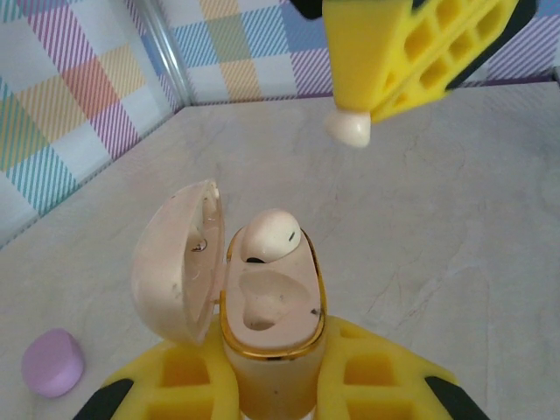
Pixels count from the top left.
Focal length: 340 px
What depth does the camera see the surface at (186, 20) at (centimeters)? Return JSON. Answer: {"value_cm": 73.6}
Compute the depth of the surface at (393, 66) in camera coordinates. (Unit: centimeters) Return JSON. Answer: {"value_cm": 11.1}
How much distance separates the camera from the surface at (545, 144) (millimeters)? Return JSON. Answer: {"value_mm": 391}
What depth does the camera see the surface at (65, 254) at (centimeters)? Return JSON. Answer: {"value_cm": 44.8}
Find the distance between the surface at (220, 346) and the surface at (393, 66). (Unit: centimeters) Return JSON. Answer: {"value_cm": 9.9}
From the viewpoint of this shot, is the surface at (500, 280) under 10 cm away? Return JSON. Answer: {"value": false}
